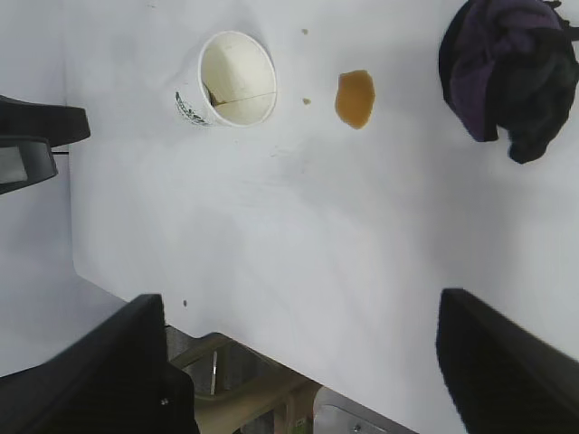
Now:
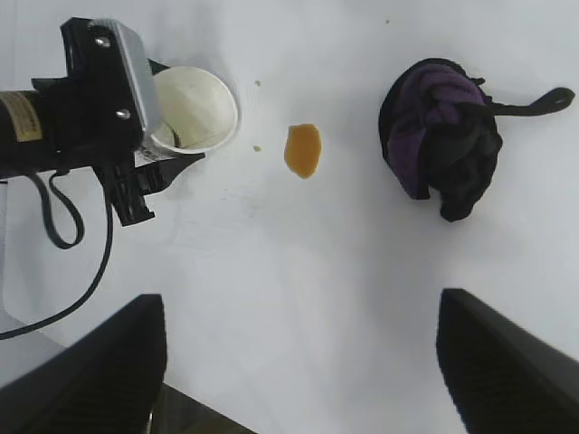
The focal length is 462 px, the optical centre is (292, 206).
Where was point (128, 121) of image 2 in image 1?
moved
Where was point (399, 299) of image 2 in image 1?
[463, 250]
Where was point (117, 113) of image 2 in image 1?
moved
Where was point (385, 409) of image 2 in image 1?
hidden
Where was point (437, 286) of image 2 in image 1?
[505, 234]
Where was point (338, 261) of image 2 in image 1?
[396, 213]
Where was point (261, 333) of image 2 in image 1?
[318, 288]
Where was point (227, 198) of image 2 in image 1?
[278, 154]
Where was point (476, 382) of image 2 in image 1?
on the gripper
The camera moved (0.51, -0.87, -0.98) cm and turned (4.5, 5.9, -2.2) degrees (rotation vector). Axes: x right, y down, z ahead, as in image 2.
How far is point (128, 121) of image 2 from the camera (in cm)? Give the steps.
Match in image 1: it moved, so can't triangulate
Depth ≈ 30.1 cm
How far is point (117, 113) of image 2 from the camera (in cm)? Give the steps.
Match in image 1: it moved, so can't triangulate
Depth ≈ 30.0 cm
